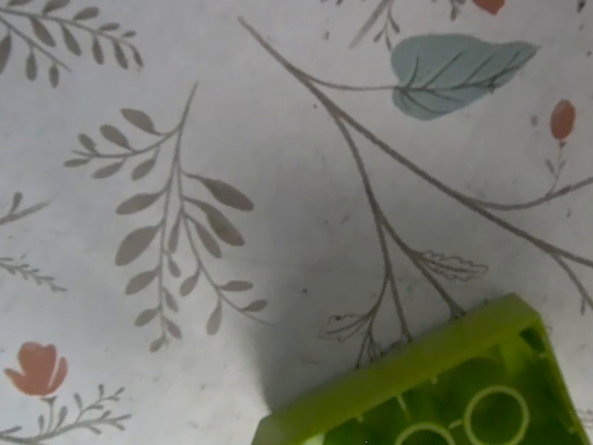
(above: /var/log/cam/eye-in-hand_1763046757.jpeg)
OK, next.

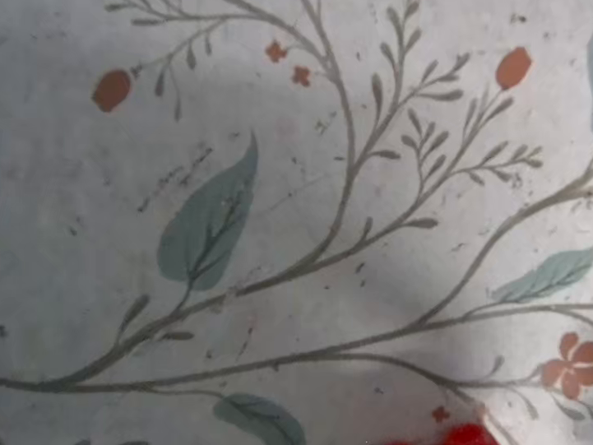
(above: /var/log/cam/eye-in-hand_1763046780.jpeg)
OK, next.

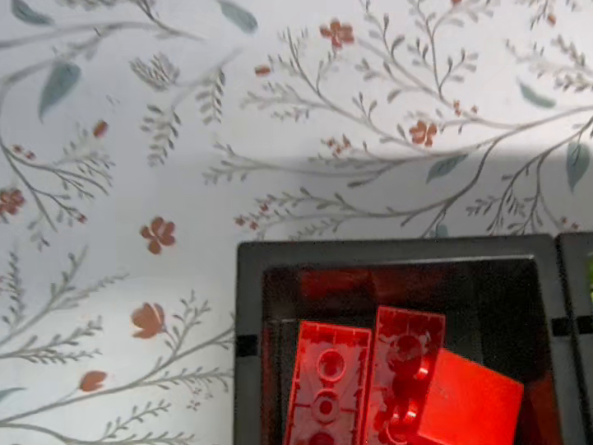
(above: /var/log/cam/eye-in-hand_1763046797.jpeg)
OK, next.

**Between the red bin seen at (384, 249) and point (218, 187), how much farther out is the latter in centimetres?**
10

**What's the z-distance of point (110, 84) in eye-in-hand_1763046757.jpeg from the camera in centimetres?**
13

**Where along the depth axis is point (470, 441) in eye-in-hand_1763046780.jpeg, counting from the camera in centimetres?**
11

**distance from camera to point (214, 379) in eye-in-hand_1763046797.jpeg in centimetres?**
26

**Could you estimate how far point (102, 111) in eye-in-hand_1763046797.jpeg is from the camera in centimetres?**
31

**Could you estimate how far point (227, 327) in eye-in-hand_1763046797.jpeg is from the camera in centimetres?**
27

